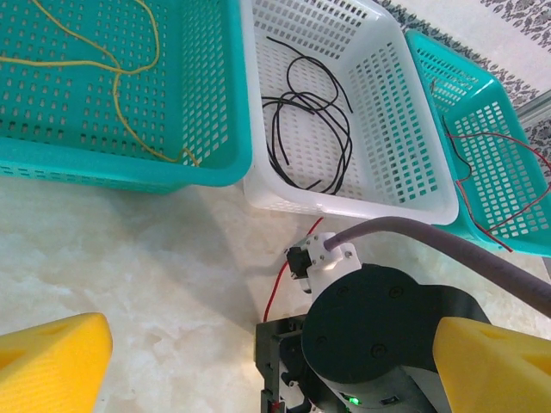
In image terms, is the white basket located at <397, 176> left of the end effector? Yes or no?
no
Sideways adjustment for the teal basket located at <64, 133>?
0.190 metres to the left to line up with the teal basket located at <64, 133>.
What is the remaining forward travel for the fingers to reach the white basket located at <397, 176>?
0.352 metres along the approach axis.
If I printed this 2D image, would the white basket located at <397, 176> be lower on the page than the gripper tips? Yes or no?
No.
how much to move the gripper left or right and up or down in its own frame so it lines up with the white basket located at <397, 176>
In gripper coordinates, pointing the fingers straight at the white basket located at <397, 176> calls for a shift of 0.165 metres to the right and 0.085 metres down.
